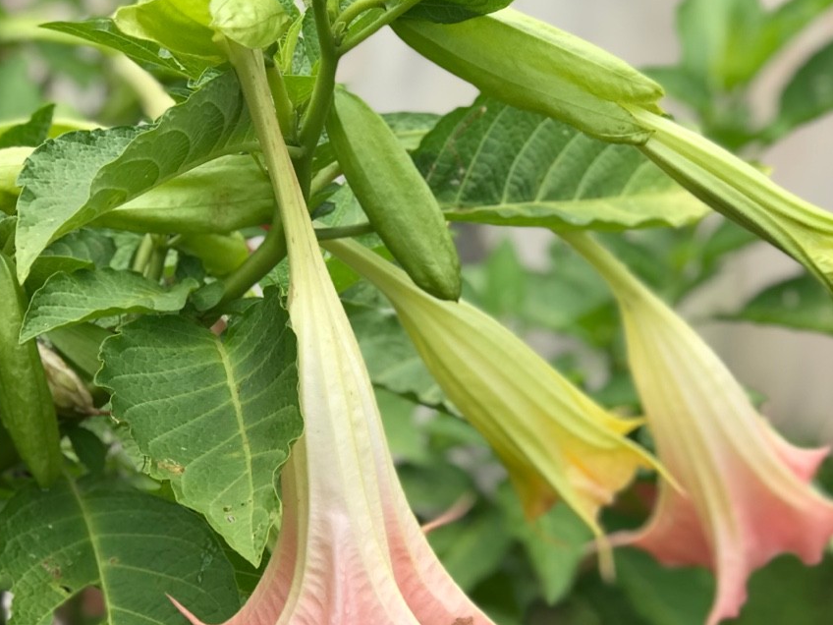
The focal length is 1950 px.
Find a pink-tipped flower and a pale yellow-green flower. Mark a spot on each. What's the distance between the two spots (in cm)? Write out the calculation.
Pink-tipped flower: at (339, 539), depth ≈ 65.3 cm
Pale yellow-green flower: at (513, 397), depth ≈ 77.4 cm
Difference in the image plane ≈ 8.2 cm
Depth difference = 77.4 − 65.3 = 12.1 cm
Distance = √(difference in the image plane² + depth difference²) = √(8.2² + 12.1²) = 14.6 cm
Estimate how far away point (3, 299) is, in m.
0.711
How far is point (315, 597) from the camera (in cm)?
64.9
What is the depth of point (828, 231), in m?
0.707
